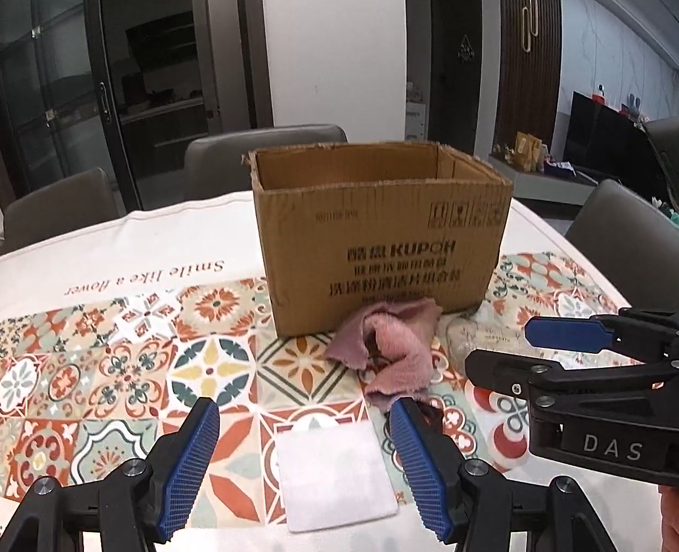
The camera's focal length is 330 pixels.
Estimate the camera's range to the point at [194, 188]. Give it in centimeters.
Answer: roughly 66.6 cm
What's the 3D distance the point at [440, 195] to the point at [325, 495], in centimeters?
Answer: roughly 24.7 cm
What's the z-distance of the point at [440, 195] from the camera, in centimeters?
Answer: roughly 26.0 cm
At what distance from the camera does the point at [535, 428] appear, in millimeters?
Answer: roughly 85 mm
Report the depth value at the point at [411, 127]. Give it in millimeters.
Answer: roughly 3398 mm
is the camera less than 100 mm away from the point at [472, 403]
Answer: no
